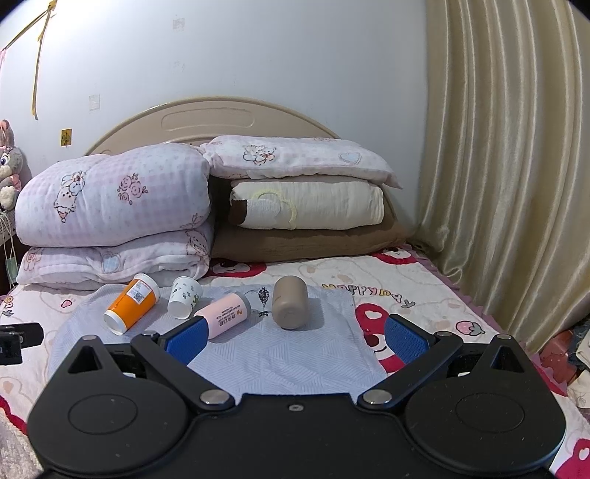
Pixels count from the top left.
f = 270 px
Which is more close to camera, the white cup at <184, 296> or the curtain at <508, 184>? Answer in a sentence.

In this photo, of the white cup at <184, 296> and the curtain at <508, 184>, the one closer to the camera is the white cup.

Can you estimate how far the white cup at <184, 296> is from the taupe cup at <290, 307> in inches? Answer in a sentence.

distance from the taupe cup at <290, 307> to the white cup at <184, 296> is roughly 9.2 in

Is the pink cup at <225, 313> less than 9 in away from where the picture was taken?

No

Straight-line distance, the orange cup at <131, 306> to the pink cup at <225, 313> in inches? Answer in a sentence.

Between the orange cup at <131, 306> and the pink cup at <225, 313>, the distance is 8.3 in.

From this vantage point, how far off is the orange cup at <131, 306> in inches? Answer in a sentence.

From the look of it, the orange cup at <131, 306> is 19.9 in from the camera.

